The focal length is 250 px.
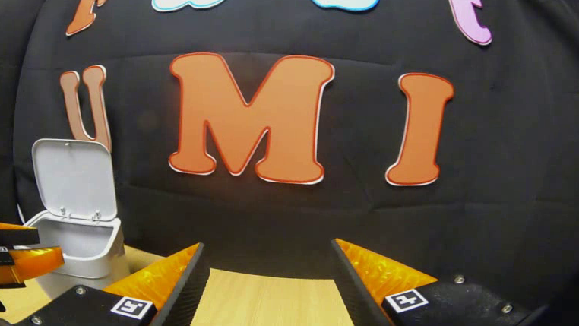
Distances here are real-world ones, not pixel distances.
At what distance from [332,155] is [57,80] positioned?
34.26 inches

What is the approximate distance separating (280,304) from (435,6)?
3.302ft

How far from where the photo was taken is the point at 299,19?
46.4 centimetres

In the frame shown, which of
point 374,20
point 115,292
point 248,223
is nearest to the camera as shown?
point 115,292

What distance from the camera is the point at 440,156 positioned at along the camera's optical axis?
1.786 ft

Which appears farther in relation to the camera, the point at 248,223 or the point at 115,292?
the point at 248,223

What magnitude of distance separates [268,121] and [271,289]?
1.810ft

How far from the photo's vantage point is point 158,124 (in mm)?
520

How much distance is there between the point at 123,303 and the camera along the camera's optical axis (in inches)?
2.45

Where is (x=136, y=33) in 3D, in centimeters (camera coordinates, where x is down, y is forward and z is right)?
(-37.1, 44.8, -38.4)

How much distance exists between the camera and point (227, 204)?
574 mm

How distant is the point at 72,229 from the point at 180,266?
0.584 m

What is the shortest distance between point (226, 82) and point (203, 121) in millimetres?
111

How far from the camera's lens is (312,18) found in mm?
460

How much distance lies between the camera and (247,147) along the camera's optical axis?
1.749 ft

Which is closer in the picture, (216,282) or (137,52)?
(137,52)

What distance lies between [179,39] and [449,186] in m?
0.816

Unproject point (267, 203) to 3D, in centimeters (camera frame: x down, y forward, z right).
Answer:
(11.0, 57.9, -5.0)

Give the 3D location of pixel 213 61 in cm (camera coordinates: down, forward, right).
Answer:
(-25.3, 47.6, -16.3)

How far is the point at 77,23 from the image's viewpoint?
413 mm

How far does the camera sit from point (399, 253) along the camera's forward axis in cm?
64.0

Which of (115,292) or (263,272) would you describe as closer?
(115,292)

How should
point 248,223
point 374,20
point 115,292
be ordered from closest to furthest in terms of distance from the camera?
point 115,292 < point 374,20 < point 248,223
